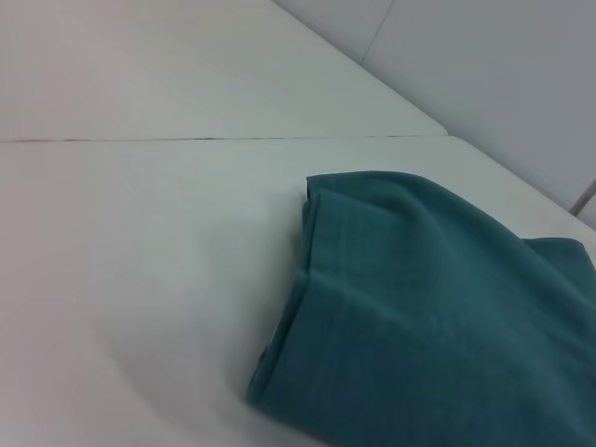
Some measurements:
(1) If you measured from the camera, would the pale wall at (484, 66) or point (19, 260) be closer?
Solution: In this photo, of the pale wall at (484, 66) and point (19, 260), the one closer to the camera is point (19, 260).
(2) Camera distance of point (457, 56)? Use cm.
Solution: Point (457, 56) sits 80.4 cm from the camera.
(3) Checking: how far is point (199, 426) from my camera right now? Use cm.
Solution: The depth of point (199, 426) is 22.9 cm.
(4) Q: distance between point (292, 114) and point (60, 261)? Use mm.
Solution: Taking depth into account, point (292, 114) and point (60, 261) are 353 mm apart.
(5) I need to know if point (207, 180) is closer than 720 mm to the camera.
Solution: Yes.
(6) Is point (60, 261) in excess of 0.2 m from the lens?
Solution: Yes.
